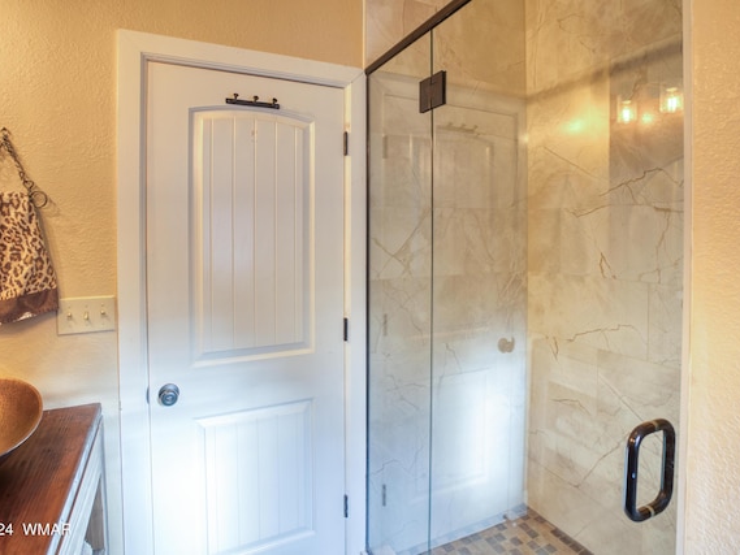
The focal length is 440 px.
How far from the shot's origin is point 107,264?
4.84ft

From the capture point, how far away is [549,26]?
1.99 m

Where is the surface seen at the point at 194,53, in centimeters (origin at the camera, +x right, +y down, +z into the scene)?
(-60, -77, 153)

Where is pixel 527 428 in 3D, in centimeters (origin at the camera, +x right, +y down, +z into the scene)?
(77, 74, 214)

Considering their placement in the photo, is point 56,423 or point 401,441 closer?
point 56,423

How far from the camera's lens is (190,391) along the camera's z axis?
5.27ft

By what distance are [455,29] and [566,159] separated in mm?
735

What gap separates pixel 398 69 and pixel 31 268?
1426 mm

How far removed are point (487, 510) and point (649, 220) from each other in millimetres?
1463

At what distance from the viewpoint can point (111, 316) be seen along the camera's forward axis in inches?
58.5

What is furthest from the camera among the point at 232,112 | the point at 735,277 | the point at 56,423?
the point at 232,112

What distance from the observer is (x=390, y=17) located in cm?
184

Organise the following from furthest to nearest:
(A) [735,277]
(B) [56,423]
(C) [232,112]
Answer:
(C) [232,112]
(B) [56,423]
(A) [735,277]

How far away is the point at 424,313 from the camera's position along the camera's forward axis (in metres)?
1.89

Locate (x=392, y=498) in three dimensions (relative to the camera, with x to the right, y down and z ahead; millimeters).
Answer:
(96, 944, 1880)

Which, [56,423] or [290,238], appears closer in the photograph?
[56,423]

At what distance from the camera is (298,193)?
1720 mm

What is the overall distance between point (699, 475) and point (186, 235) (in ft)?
4.98

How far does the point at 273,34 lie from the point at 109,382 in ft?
4.48

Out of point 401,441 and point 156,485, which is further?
point 401,441

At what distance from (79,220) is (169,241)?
0.27 metres

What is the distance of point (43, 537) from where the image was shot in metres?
0.82

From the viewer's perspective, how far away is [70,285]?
57.0 inches
